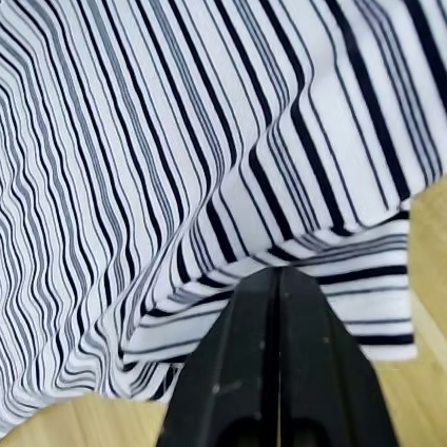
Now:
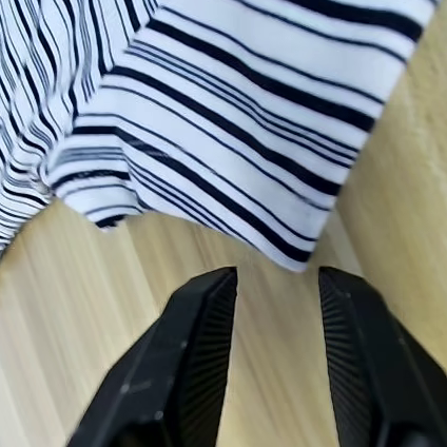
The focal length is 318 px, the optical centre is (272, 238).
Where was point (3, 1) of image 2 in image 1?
[77, 181]
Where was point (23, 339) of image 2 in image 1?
out of view
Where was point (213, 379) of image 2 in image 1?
on the gripper
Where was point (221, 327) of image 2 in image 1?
on the gripper
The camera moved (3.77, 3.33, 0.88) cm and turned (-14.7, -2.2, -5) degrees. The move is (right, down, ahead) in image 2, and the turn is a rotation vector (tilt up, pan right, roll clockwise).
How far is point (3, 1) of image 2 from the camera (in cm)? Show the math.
Match in image 1: (77, 181)
Lens distortion: too large to triangulate
Depth by eye: about 15.1 cm
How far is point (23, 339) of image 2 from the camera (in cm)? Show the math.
Match in image 1: out of view, so can't triangulate
Depth by eye: about 20.8 cm
